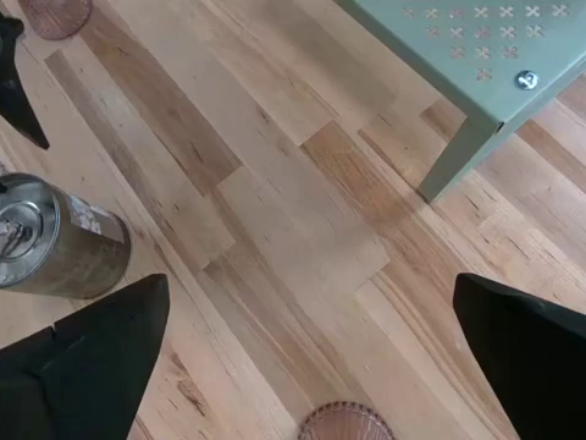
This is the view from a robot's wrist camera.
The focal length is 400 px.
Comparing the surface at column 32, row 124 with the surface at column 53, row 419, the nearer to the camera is the surface at column 53, row 419.
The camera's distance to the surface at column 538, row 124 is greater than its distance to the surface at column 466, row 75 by 131mm.
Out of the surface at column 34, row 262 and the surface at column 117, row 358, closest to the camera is the surface at column 117, row 358.
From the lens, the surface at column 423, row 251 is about 298mm away.
